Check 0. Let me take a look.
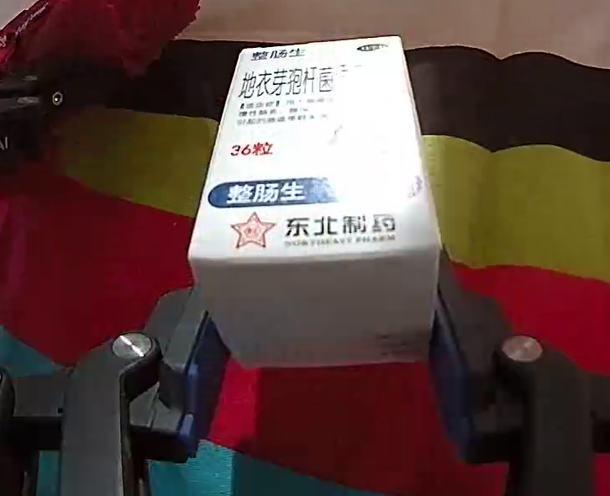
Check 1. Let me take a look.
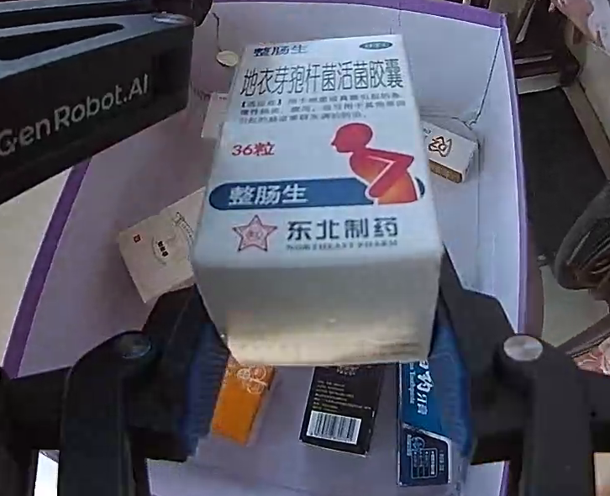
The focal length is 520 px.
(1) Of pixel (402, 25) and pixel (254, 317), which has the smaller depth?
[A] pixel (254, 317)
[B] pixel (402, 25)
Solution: A
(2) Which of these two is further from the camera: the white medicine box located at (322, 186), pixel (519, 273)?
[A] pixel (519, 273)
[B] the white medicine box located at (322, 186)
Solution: A
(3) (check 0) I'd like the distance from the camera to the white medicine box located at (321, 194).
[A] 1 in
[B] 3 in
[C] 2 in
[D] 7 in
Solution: B
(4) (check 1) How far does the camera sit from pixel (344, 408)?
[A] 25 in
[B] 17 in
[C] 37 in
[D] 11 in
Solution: D
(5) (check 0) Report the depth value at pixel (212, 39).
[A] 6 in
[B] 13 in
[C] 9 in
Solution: C
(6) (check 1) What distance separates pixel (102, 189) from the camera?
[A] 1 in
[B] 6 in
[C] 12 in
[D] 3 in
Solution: C
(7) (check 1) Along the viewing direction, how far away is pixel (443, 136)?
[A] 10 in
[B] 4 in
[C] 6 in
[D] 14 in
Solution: D
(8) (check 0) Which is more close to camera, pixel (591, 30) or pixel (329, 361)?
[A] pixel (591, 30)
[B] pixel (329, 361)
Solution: B
